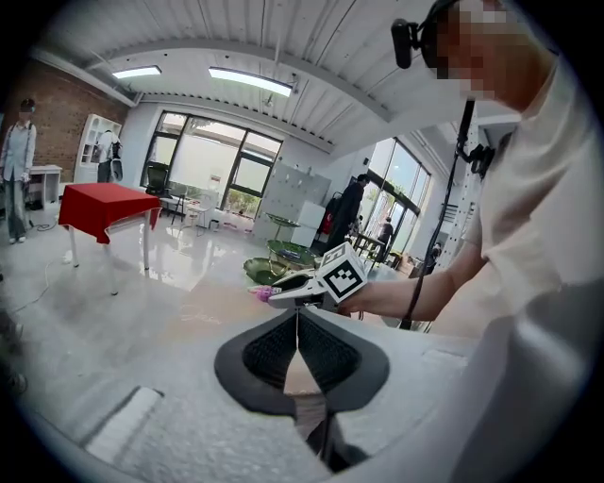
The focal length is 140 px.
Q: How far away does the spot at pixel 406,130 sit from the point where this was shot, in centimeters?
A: about 135.8cm
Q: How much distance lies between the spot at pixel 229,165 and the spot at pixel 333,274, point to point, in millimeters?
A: about 3903mm
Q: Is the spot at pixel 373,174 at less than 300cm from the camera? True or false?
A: false
